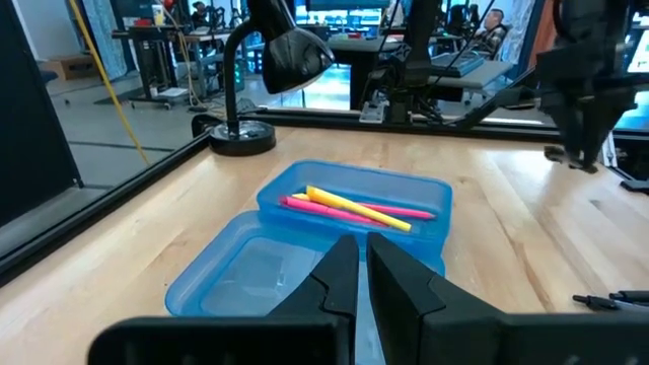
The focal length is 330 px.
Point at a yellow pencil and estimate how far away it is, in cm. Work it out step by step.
Position in the image: (357, 208)
Edges: (306, 191), (411, 226)
Size in the image = sqrt((411 - 306)^2 + (226 - 191)^2) = 111 px
Physical size ≈ 14.2 cm
Depth = focal length * physical size / size in the image = 330 * 14.2 / 111 = 42.2 cm
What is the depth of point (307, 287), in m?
0.069
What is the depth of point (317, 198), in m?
0.428
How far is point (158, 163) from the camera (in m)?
0.543
